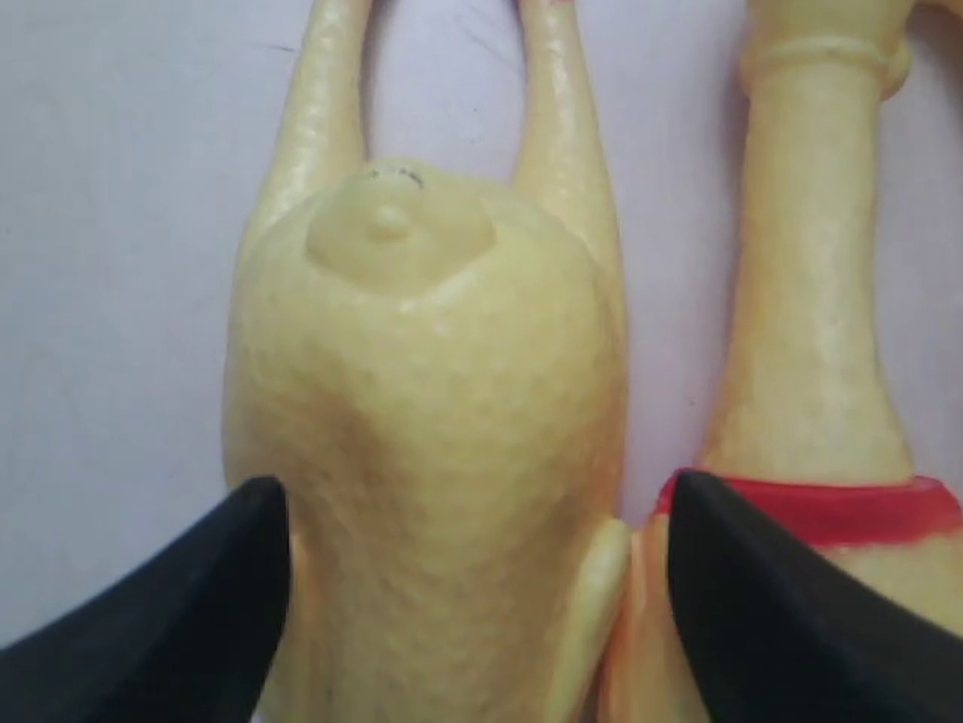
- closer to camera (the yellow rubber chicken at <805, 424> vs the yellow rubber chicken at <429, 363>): The yellow rubber chicken at <429, 363>.
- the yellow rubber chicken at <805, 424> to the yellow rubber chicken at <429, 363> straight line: 7.4 centimetres.
